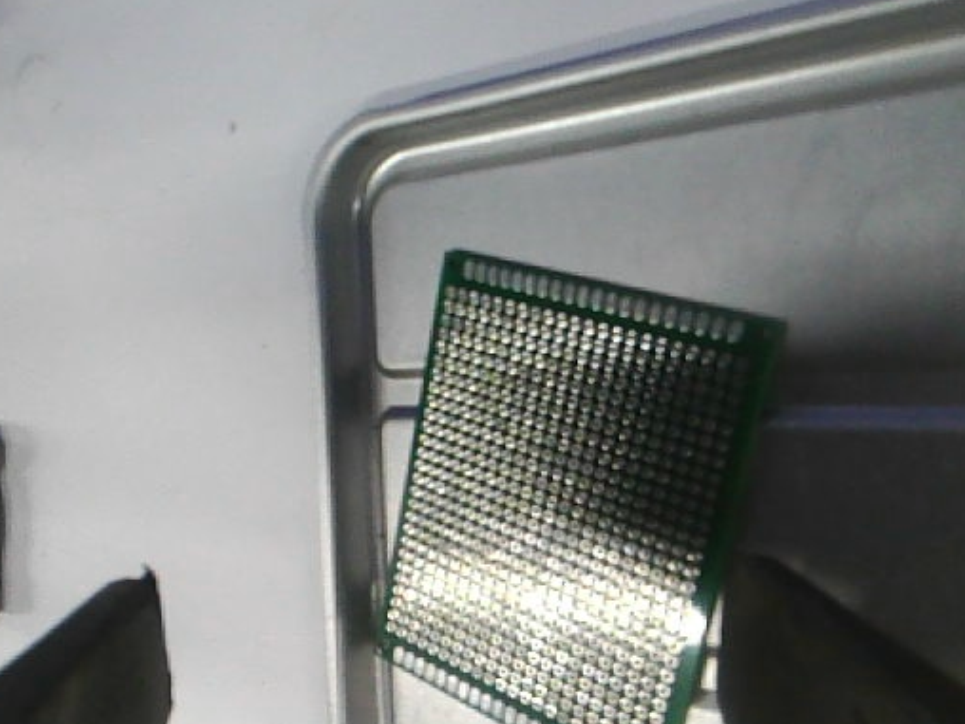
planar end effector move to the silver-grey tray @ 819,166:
right by 5.2 centimetres, then up by 5.3 centimetres
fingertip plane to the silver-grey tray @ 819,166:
3.6 centimetres
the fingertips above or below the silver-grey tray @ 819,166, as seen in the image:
below
